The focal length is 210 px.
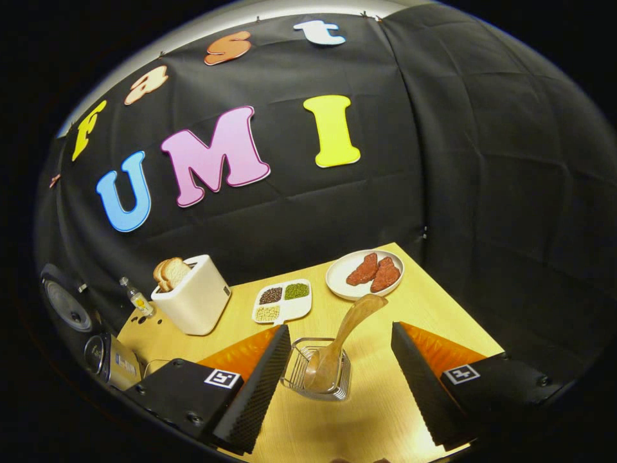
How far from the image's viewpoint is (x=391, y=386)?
0.669 ft

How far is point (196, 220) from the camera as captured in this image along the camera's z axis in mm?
675

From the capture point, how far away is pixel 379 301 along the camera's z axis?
0.193 metres

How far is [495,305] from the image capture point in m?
0.525

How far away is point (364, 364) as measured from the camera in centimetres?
26.4

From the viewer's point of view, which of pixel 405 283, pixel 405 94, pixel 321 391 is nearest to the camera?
pixel 321 391

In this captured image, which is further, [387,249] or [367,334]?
[387,249]

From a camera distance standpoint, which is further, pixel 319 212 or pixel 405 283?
pixel 319 212

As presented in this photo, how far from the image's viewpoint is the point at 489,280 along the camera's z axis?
0.555 m

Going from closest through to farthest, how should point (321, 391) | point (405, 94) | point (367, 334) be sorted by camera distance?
point (321, 391) < point (367, 334) < point (405, 94)

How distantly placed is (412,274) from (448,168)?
517 mm

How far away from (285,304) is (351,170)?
1.781ft

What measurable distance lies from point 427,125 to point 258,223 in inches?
30.95

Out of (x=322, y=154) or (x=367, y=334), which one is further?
(x=322, y=154)

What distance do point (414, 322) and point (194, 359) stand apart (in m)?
0.516

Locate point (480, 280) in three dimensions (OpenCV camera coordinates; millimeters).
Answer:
(691, 228, 597)

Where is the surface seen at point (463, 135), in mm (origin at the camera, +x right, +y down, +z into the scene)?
(533, -405, 503)

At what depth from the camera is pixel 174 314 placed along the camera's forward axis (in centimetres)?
40.0

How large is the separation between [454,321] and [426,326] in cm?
5.6

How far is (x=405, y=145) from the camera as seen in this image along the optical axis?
683mm

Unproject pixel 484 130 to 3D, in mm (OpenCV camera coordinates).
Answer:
(567, -403, 415)

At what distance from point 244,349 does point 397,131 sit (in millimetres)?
861

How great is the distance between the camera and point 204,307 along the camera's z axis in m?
0.462
